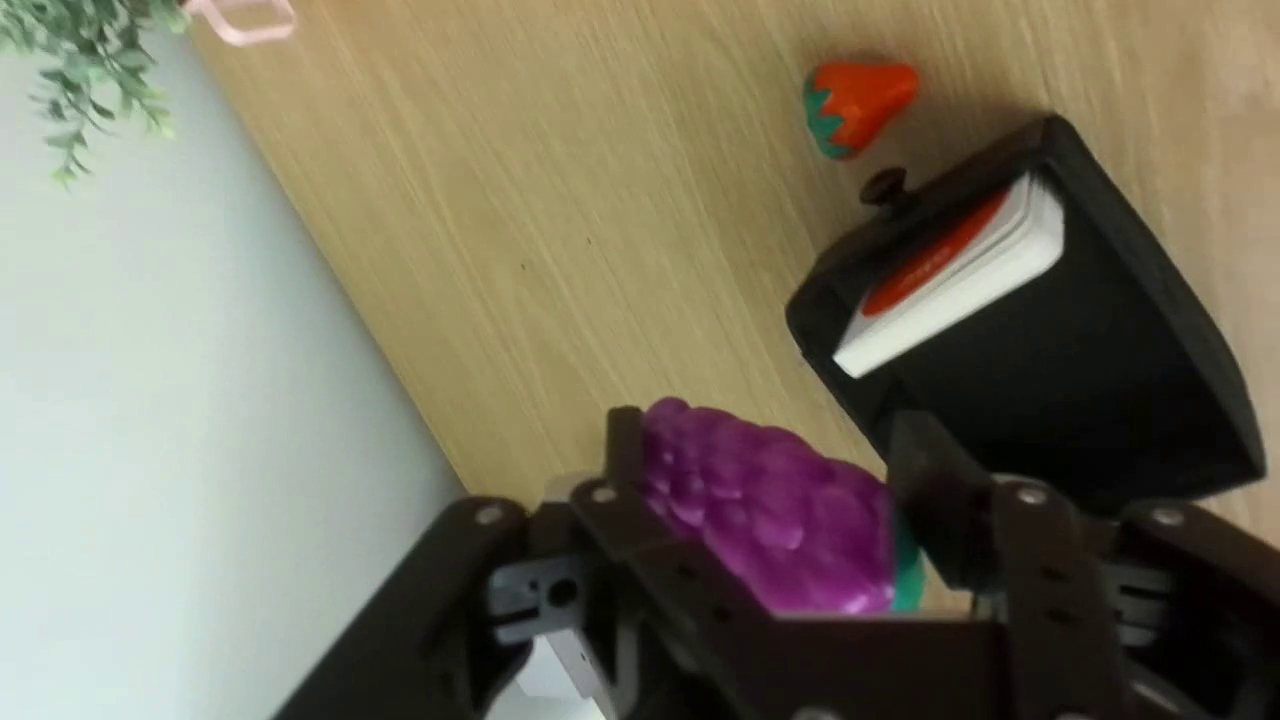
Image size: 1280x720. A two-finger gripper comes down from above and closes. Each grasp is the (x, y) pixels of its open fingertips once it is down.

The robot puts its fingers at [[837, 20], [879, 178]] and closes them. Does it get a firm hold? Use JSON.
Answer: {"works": false, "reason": "blocked"}

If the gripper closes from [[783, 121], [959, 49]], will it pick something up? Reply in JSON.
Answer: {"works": true}

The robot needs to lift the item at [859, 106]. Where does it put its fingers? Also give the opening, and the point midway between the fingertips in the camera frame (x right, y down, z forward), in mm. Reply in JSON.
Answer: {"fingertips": [[816, 167], [908, 26]], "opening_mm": 77, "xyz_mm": [106, -127, 356]}

